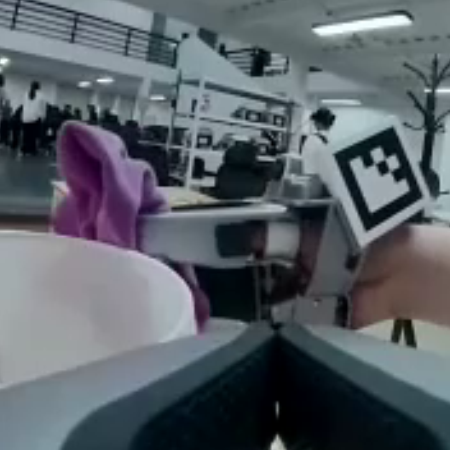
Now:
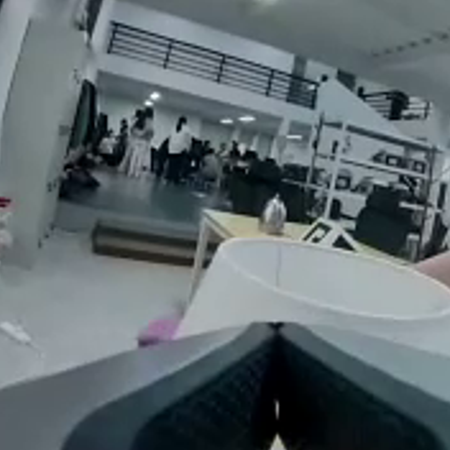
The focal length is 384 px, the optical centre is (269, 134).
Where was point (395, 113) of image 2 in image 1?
[256, 70]
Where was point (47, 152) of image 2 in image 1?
out of view
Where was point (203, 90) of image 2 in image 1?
[56, 52]
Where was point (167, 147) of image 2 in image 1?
[20, 116]
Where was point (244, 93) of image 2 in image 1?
[100, 53]
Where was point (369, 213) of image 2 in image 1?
[228, 169]
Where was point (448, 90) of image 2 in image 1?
[304, 45]
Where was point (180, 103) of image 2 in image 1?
[31, 67]
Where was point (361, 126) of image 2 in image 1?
[220, 83]
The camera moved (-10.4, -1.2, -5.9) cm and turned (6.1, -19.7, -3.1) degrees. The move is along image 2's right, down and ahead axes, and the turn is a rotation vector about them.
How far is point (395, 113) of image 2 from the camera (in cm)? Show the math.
Same point in image 1: (256, 70)
Lens distortion: small
With the camera's turn undone = (256, 70) rotated by (-6.1, 19.7, 3.1) degrees = (394, 113)
Shift in x = 394 - 395 = -1 px, too small to triangulate
Depth by eye: about 485.1 cm
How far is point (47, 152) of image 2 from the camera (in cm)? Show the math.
Same point in image 1: out of view, so can't triangulate
Depth by eye: about 259.7 cm
